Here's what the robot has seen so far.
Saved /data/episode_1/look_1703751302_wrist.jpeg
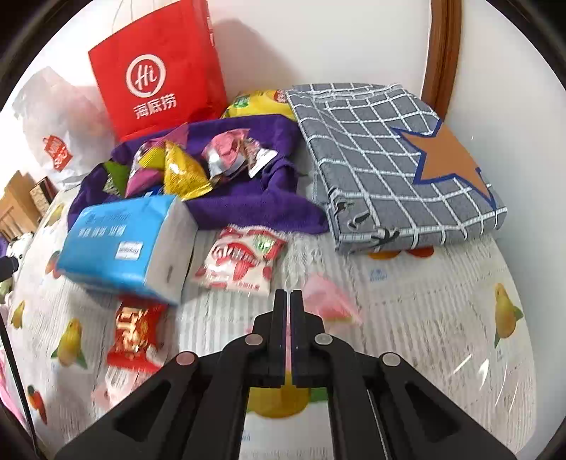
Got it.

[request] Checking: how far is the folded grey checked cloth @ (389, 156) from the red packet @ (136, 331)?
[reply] It comes to 13.1in.
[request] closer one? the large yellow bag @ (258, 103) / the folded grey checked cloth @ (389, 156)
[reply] The folded grey checked cloth is nearer.
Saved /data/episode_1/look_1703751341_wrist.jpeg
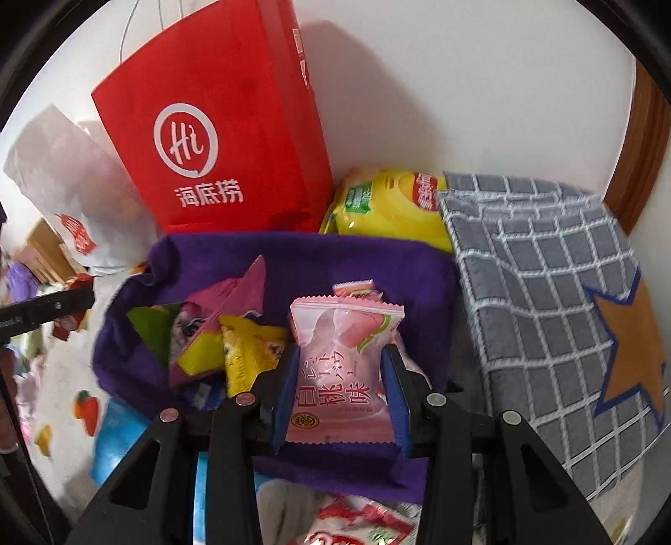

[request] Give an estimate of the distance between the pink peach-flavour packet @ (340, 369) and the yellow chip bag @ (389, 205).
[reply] About 7.7in, straight-line.
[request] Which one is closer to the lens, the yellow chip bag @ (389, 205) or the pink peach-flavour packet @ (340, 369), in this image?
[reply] The closer one is the pink peach-flavour packet.
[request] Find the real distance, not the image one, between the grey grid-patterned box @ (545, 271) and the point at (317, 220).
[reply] Approximately 9.5in.
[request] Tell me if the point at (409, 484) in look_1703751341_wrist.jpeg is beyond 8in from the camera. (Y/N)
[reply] N.
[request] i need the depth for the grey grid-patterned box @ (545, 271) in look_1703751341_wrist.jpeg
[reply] Estimated at 7.6in.
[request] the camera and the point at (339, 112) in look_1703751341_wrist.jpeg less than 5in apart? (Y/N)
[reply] N.
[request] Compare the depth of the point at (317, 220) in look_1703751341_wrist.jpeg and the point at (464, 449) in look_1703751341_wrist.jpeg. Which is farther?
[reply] The point at (317, 220) in look_1703751341_wrist.jpeg is more distant.
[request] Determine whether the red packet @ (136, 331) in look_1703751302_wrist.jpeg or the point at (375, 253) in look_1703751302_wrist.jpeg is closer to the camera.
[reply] the red packet @ (136, 331) in look_1703751302_wrist.jpeg
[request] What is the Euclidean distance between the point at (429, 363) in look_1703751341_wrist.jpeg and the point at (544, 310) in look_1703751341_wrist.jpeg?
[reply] Best guess: 5.0in.
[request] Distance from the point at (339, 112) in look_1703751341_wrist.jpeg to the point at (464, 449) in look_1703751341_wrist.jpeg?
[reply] Estimated: 13.0in.
